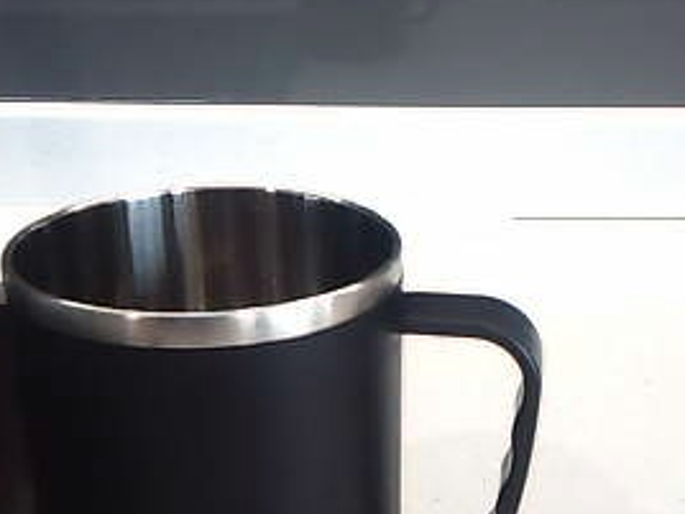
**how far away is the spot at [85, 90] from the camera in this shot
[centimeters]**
about 62.2 centimeters

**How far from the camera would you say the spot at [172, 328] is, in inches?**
about 8.5 inches

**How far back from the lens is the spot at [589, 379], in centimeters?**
about 43.6 centimeters

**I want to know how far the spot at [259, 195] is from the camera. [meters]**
about 0.285 meters

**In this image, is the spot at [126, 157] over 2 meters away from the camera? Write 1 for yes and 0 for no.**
0

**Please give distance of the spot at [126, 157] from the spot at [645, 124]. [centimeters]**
about 27.1 centimeters

